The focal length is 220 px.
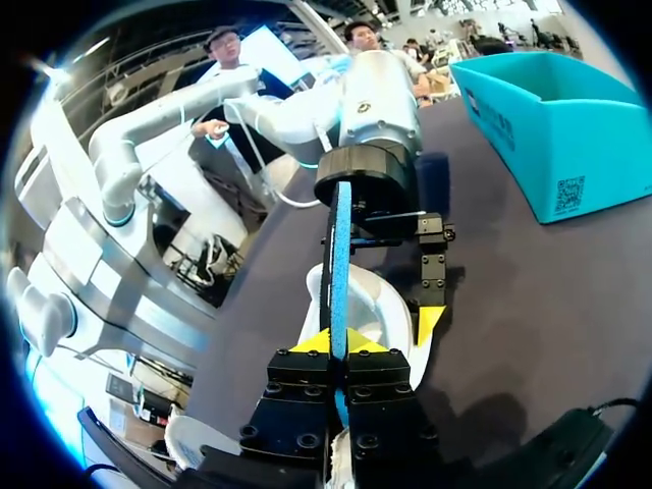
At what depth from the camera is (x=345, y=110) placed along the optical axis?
212 millimetres

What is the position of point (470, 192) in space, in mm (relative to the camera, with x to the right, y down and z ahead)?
(183, -82, 255)

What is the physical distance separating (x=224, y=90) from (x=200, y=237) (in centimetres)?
266.3

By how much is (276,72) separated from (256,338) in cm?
183.0

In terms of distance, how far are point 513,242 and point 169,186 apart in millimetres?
3267

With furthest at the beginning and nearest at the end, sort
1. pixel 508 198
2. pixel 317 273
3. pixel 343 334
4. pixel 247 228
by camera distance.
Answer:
pixel 247 228 → pixel 508 198 → pixel 317 273 → pixel 343 334

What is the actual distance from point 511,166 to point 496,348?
24.1 centimetres

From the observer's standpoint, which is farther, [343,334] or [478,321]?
[478,321]

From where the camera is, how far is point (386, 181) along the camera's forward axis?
14.6cm

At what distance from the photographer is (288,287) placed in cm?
36.1

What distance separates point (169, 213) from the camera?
2.051m

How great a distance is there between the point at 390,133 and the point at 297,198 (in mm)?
455

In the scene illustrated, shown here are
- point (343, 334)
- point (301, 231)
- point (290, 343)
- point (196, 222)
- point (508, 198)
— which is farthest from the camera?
point (196, 222)

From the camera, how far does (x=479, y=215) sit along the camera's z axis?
22.6 centimetres

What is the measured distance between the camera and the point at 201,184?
2.532m

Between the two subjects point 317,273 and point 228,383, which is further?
point 228,383

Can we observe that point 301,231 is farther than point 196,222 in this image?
No

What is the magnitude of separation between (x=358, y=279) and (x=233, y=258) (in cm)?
248.8

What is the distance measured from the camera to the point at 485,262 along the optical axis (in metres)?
0.190

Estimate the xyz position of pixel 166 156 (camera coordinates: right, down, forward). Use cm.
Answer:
(-242.4, -131.0, 203.6)

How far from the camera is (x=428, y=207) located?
0.288m

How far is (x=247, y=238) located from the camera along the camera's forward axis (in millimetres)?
3111

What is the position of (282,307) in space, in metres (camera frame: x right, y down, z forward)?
(-0.095, 0.094, 0.338)
